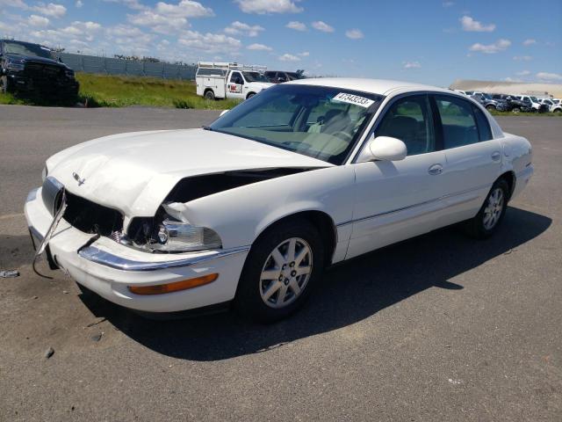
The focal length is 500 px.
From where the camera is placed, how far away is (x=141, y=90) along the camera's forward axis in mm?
32812

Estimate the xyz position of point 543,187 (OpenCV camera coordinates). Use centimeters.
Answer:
(459, -41, 867)

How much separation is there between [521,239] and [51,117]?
12064 mm

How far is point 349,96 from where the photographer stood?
13.3 ft

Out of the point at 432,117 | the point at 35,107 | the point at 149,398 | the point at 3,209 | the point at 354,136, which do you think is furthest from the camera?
the point at 35,107

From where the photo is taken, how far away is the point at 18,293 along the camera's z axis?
345cm

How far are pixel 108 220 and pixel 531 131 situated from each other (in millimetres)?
22828

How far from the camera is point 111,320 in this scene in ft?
10.5

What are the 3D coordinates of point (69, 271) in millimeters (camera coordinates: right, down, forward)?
(-1224, 348, 2881)

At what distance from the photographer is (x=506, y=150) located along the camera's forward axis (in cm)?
520

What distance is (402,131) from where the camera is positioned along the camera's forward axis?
408 cm

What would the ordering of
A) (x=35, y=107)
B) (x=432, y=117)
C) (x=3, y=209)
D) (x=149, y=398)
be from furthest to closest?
1. (x=35, y=107)
2. (x=3, y=209)
3. (x=432, y=117)
4. (x=149, y=398)

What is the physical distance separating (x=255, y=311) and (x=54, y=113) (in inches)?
522

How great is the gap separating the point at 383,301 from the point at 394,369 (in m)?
0.91

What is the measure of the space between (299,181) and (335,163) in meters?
0.43

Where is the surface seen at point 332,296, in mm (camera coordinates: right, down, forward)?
(395, 658, 3824)

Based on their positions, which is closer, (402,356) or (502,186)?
(402,356)

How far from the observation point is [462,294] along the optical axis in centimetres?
404

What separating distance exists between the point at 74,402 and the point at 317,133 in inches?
97.6

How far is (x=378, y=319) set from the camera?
353cm

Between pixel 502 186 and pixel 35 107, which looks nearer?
pixel 502 186

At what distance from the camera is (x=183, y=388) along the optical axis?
2619 mm
